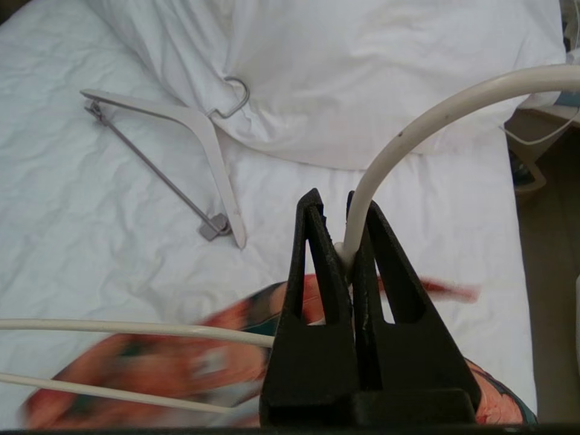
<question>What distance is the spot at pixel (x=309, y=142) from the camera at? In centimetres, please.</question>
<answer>73.5 cm</answer>
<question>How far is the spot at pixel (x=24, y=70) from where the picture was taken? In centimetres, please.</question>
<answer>79.5 cm</answer>
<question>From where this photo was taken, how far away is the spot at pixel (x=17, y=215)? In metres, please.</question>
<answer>0.638 m</answer>
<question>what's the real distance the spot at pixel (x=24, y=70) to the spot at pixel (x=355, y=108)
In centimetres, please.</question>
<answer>65.8 cm</answer>
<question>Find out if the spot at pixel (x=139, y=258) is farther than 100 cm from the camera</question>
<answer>No</answer>
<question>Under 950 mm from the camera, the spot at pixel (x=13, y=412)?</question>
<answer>Yes</answer>
